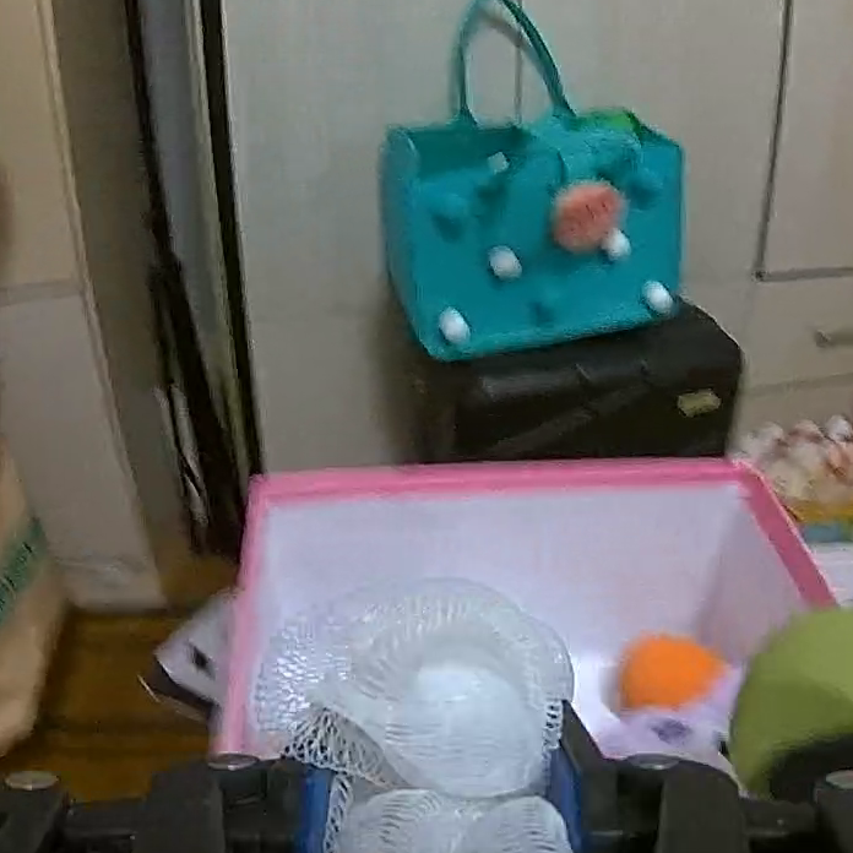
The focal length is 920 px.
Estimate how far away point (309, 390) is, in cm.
107.6
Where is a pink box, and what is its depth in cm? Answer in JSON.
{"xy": [499, 487], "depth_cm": 35.0}
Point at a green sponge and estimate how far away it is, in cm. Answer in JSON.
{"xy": [818, 695], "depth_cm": 16.8}
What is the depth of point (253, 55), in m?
0.83
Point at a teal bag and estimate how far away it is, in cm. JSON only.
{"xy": [536, 242], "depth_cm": 84.6}
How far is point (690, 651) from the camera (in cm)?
36.6
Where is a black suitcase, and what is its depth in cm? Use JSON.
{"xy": [582, 387], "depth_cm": 90.0}
